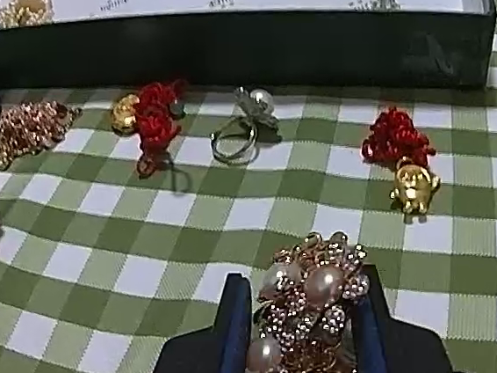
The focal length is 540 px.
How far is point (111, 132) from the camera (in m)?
0.213
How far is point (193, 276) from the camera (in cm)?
15.7
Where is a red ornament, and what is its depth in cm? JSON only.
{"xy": [391, 142], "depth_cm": 17.9}
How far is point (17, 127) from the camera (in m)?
0.209
